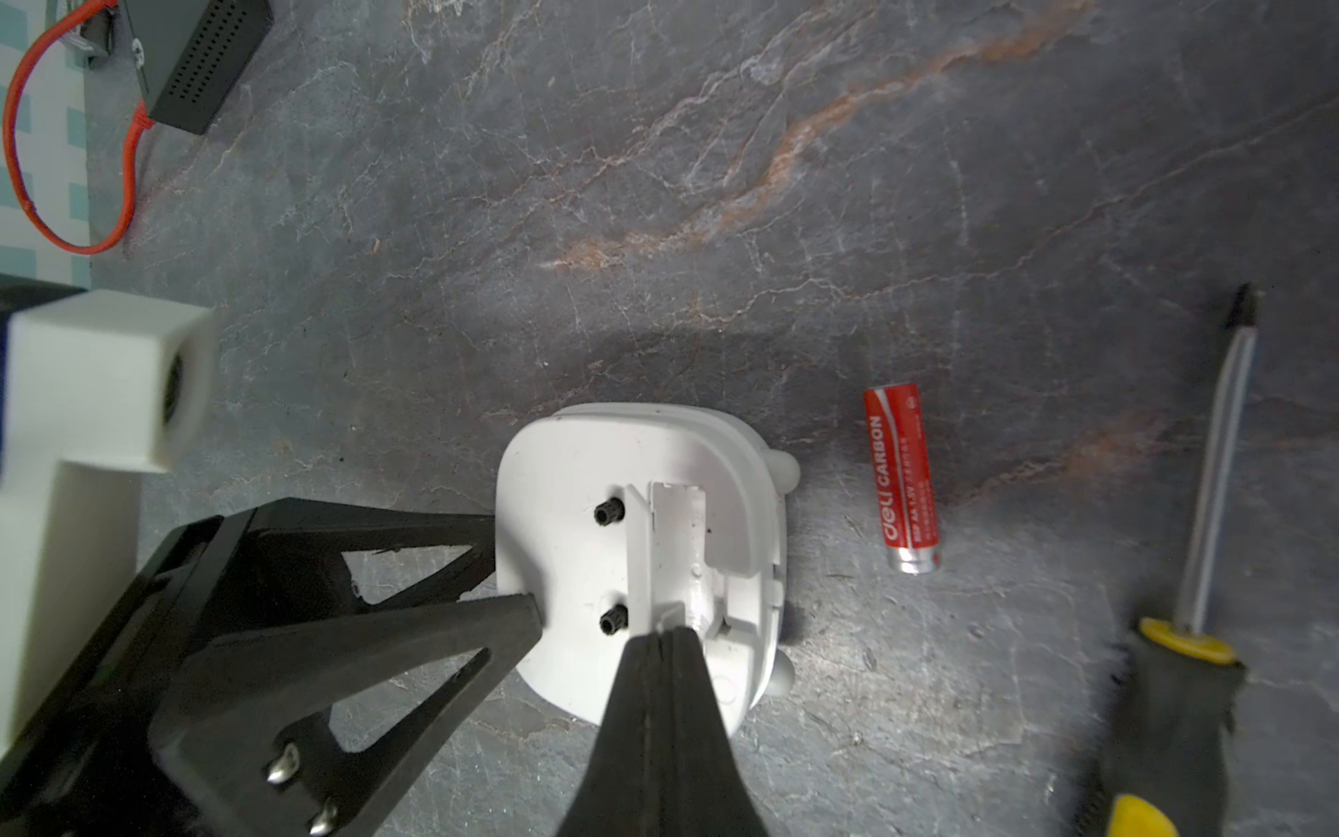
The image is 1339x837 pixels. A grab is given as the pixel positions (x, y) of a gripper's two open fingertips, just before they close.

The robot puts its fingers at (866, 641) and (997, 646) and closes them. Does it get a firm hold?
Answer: No

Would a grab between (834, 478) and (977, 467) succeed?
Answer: Yes

